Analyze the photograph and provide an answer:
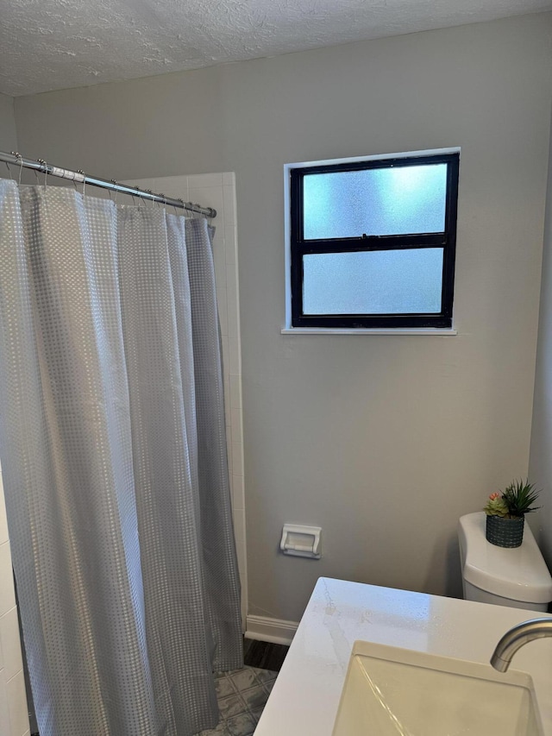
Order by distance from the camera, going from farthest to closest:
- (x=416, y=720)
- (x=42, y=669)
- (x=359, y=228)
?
(x=359, y=228) → (x=42, y=669) → (x=416, y=720)

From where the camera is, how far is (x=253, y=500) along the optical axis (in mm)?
2238

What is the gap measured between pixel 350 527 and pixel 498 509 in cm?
72

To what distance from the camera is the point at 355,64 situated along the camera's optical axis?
1.83 metres

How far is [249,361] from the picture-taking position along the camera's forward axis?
2.15m

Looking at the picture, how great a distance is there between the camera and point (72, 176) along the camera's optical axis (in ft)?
4.36

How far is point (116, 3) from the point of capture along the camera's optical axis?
1.53 metres

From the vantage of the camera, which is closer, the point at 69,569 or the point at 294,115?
the point at 69,569

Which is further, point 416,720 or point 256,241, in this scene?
point 256,241

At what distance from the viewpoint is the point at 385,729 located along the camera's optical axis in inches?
39.6

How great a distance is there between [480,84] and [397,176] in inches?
15.9

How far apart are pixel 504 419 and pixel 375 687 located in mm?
1130

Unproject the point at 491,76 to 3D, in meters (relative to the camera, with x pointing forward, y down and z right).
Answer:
(1.69, -1.01, 0.75)

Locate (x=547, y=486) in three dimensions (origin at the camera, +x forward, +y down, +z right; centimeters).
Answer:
(158, 39, 88)

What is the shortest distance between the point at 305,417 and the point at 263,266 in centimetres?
67

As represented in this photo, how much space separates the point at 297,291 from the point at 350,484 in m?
0.86

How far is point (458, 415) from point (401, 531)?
55 cm

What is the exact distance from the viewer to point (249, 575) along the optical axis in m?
2.30

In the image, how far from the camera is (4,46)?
1.79 meters

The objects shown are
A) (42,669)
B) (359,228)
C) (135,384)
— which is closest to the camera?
(42,669)

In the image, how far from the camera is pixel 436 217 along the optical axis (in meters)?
1.90

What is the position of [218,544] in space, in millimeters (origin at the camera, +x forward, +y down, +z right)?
(2096, 759, -248)

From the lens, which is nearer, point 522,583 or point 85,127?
point 522,583
